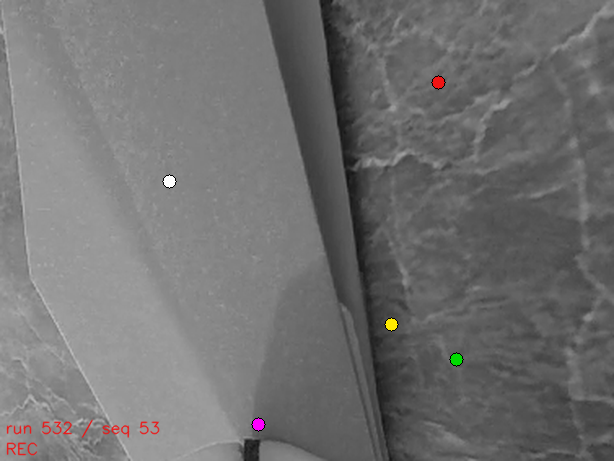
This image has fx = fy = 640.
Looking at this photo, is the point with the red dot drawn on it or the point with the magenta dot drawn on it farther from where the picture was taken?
The point with the magenta dot drawn on it

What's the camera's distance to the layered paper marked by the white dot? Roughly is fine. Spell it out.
Nine centimetres

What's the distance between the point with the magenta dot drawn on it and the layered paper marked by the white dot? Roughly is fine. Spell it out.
Four centimetres

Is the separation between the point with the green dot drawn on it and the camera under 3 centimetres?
No

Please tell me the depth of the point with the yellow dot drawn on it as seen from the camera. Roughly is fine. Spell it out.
Eight centimetres

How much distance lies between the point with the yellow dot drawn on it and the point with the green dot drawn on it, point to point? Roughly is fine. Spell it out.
One centimetre

